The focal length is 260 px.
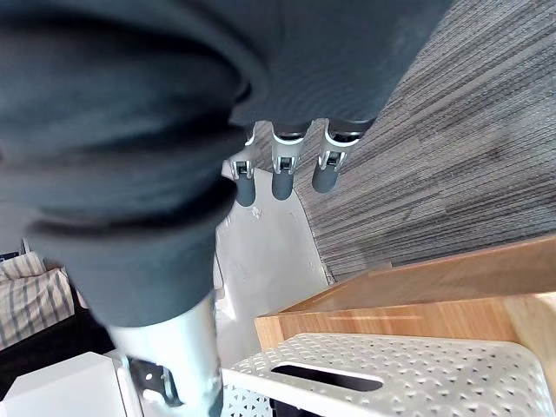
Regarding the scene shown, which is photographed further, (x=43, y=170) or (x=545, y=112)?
(x=545, y=112)

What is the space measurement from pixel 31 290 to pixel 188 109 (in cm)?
120.8

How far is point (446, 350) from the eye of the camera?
209 mm

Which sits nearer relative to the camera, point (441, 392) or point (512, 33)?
point (441, 392)

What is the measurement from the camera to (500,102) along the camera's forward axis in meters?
0.452

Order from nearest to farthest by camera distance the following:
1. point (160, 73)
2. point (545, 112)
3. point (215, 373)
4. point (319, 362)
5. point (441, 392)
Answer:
point (160, 73) → point (215, 373) → point (441, 392) → point (319, 362) → point (545, 112)

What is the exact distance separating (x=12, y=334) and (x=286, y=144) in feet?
3.780

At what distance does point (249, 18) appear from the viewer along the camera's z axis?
0.039 metres

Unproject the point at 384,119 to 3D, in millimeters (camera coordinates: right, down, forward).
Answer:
(271, -237, 618)

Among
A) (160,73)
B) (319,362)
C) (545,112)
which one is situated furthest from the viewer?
(545,112)

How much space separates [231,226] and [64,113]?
22.37 inches

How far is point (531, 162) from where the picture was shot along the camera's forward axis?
0.435 metres

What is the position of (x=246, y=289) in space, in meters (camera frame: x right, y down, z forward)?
(-0.052, 0.157, 0.584)

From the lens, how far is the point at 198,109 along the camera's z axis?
0.156 ft

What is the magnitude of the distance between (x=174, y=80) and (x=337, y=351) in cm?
27.2

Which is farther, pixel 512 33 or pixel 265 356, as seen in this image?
pixel 512 33

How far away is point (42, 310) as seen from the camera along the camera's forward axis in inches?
34.90

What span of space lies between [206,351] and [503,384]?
7.70 inches

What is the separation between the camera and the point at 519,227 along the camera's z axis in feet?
1.504

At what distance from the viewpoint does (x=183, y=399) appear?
0.063m

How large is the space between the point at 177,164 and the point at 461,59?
2.119ft

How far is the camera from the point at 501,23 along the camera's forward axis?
1.413ft

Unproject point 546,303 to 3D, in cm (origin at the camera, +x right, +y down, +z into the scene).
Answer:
(19.7, 6.0, 18.1)
